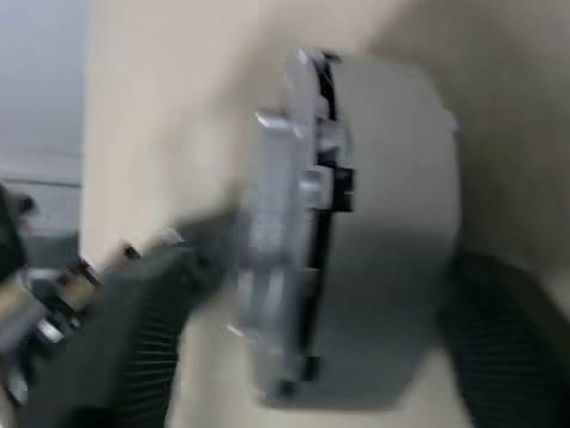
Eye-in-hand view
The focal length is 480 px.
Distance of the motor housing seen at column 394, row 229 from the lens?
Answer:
Depth: 8.5 cm.
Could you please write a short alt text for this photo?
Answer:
A blurry close-up of a mechanical part lying on a pale surface, with dark ridged gripper fingers near the lower edges.
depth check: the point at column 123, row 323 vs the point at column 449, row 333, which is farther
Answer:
The farther one is the point at column 449, row 333.
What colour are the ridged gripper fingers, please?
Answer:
The ridged gripper fingers are black.
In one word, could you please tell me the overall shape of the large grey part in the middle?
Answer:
Cylindrical
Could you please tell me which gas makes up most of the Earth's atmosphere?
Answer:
Nitrogen
